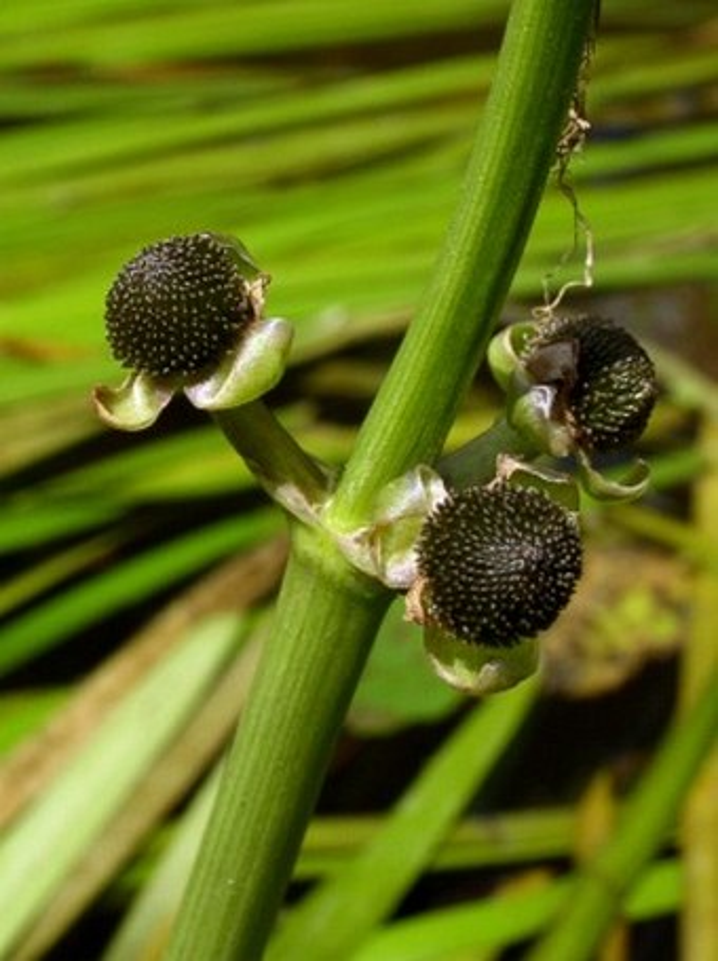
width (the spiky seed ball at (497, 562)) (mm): 12
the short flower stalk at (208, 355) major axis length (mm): 23
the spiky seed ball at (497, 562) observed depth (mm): 229
